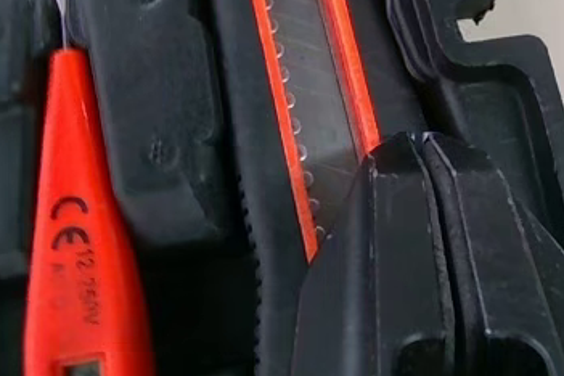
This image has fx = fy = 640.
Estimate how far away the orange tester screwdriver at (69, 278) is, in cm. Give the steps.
Actual size ≈ 1.6 cm
Edges: (29, 280), (138, 275)
Size in the image = √((138 - 29)² + (280 - 275)²) = 109 px
Depth = focal length · actual size / size in the image = 640 · 1.6 / 109 = 9.4 cm
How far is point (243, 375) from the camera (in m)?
0.098
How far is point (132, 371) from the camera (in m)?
0.092
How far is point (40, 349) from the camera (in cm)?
9.1
